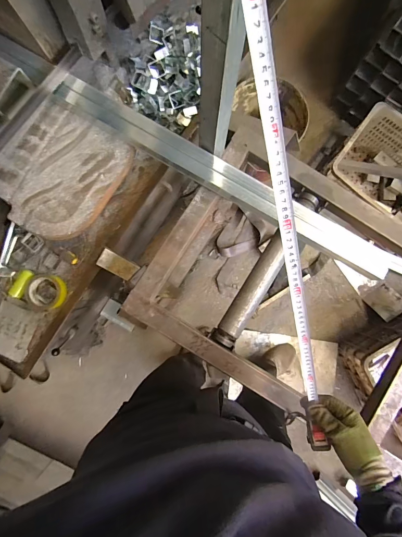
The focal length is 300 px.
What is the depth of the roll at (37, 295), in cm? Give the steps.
Opposite edges: (25, 292), (67, 292)
True size ~ 12.0 cm
Apparent size = 67 - 25 = 42 px
Distance = focal length * true size / apparent size = 300 * 12.0 / 42 = 85.7 cm
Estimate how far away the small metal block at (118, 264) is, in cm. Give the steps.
Opposite edges: (99, 255), (134, 275)
True size ~ 11.0 cm
Apparent size = sqrt((134 - 99)**2 + (275 - 255)**2) = 40 px
Distance = focal length * true size / apparent size = 300 * 11.0 / 40 = 82.5 cm
